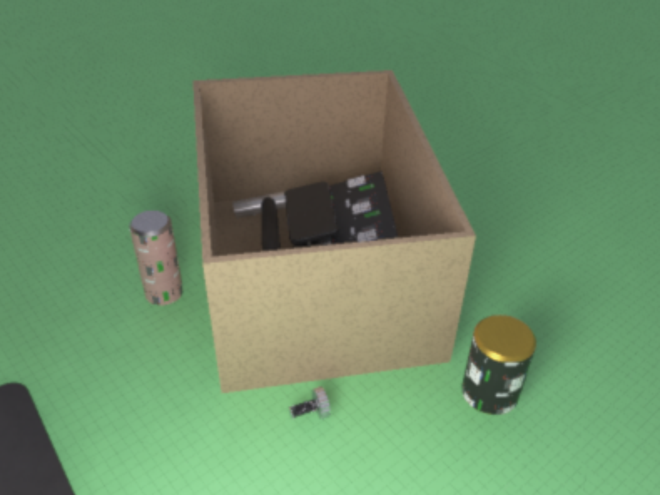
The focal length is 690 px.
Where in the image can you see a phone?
[309,213]

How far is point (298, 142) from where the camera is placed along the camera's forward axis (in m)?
1.115

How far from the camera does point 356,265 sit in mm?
769

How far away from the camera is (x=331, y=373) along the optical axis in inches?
34.95

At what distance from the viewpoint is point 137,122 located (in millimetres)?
1351

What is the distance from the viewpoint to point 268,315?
797 millimetres

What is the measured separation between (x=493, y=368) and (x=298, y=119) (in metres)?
0.508

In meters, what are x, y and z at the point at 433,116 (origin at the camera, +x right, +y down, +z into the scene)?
(0.211, -0.265, 1.396)

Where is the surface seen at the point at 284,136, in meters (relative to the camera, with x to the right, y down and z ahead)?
(-0.070, -0.175, 1.103)

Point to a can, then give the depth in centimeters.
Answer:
(498,363), 78.6 centimeters

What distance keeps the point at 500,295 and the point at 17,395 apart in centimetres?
65.6

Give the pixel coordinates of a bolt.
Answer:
[313,405]

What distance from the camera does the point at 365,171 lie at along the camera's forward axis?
3.850ft

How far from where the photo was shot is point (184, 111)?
54.65 inches

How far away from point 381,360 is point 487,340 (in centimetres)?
15.1

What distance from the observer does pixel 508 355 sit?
0.783m
